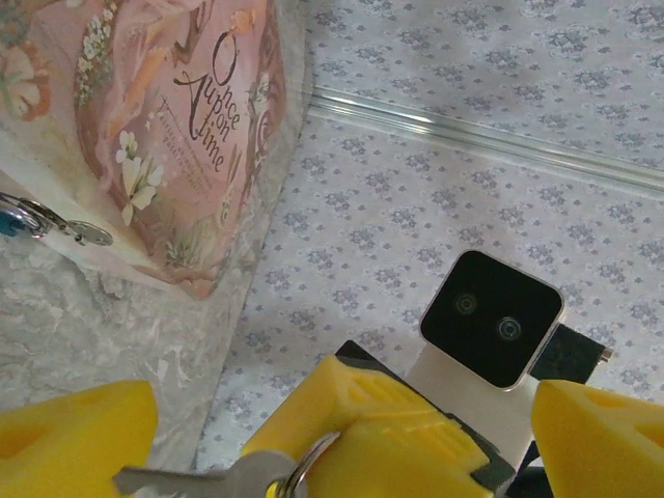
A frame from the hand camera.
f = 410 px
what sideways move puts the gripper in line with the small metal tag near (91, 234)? left 0.099 m
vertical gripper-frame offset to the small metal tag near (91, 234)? up 0.005 m
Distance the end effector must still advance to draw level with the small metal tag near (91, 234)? 0.079 m
